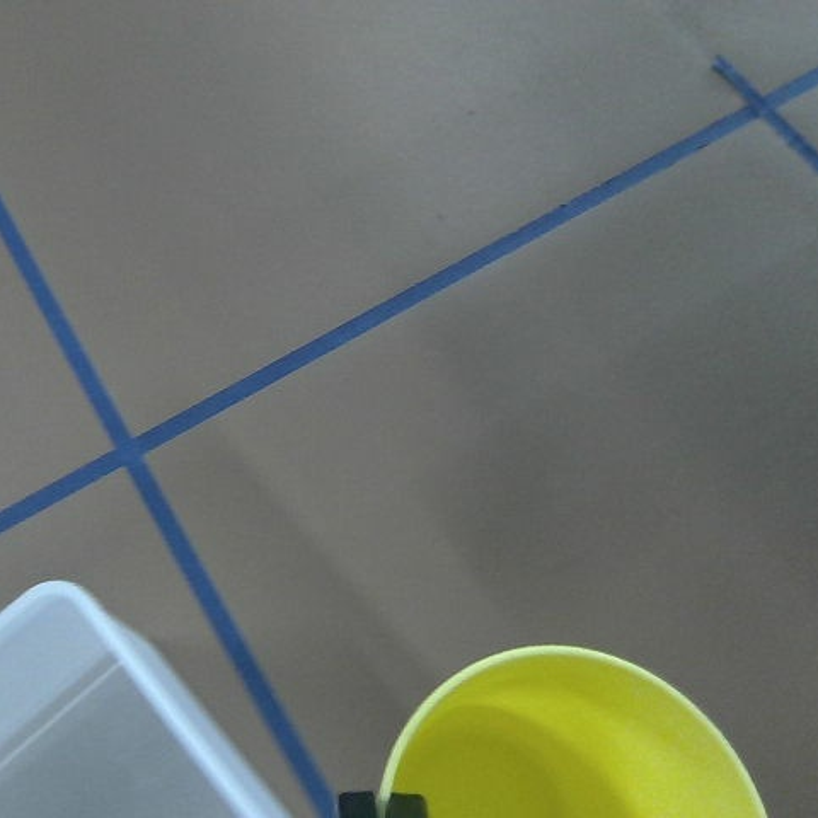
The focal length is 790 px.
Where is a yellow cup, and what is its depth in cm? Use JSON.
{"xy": [551, 731], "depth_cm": 22.1}
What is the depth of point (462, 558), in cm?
36.7
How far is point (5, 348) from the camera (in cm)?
41.0
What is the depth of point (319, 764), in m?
0.338
